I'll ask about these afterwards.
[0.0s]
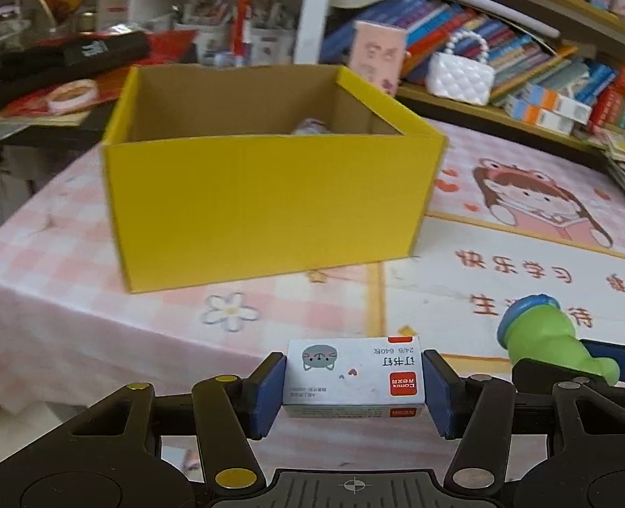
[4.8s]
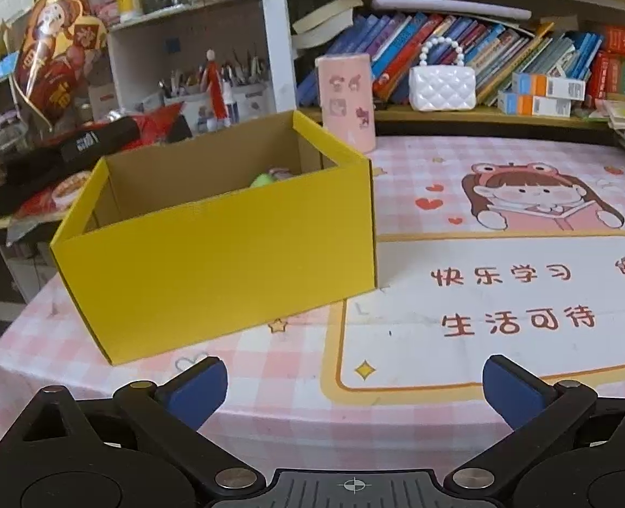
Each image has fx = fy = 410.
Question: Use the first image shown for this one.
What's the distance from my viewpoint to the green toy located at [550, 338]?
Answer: 17.4 centimeters.

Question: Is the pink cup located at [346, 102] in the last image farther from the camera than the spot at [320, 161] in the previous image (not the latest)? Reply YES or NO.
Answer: YES.

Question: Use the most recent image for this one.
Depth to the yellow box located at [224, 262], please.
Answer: 28.6 centimeters.

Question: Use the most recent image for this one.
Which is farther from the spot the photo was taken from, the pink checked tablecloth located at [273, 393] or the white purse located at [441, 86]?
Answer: The white purse.

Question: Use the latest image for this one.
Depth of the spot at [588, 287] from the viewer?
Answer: 30.4 centimeters.

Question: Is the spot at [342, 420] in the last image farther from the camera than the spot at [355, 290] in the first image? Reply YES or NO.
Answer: NO.

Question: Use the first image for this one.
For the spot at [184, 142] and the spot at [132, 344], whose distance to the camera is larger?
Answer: The spot at [132, 344].

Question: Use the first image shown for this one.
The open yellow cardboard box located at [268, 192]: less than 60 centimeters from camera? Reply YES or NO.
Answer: YES.

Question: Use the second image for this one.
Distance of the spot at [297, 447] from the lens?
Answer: 25.4 centimeters.

